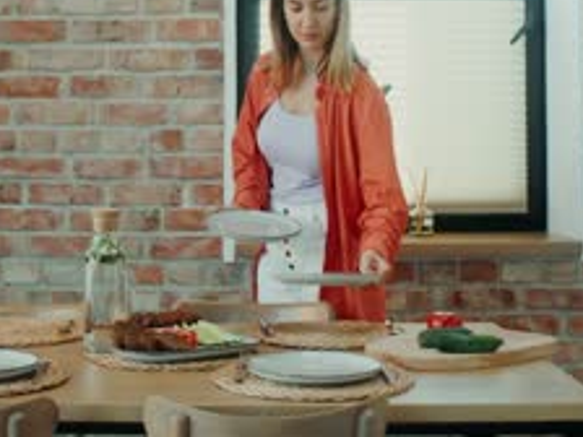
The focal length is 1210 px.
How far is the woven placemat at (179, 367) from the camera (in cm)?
214.6
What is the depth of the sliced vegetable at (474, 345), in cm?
217.4
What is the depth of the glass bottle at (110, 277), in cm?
233.9
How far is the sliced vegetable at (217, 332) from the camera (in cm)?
230.1
